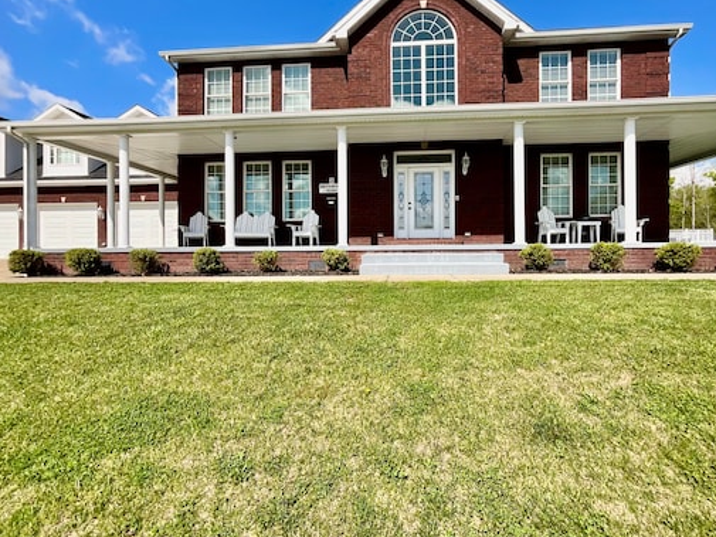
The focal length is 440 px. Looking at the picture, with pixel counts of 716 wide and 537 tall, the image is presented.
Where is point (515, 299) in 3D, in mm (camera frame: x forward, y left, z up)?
(5950, -2162, -418)

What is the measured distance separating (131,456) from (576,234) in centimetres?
1261

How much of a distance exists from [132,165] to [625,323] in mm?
15830

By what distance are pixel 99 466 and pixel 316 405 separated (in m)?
1.46

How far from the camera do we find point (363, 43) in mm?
12957

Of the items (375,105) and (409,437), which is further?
(375,105)

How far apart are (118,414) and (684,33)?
1645 cm

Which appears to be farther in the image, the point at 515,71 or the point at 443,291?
the point at 515,71

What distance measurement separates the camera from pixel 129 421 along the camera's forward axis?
134 inches

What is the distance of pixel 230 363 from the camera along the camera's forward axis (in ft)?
13.9

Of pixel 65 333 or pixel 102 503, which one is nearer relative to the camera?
pixel 102 503

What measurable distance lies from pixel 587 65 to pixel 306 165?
9.12 meters

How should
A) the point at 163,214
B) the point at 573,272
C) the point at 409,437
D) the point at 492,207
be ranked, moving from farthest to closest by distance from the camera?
1. the point at 163,214
2. the point at 492,207
3. the point at 573,272
4. the point at 409,437

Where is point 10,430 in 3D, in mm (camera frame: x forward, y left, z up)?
(3349, 2522, -1168)

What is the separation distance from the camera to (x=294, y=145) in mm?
12882

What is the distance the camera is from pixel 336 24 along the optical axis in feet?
44.0

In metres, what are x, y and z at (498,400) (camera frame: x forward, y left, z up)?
(3.48, -1.12, -1.04)

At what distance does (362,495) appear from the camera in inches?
103

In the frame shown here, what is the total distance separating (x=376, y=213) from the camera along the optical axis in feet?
42.5

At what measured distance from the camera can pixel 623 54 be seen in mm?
12730

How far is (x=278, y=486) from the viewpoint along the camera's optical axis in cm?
272

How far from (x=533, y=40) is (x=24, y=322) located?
550 inches

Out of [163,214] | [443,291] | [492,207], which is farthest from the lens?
[163,214]
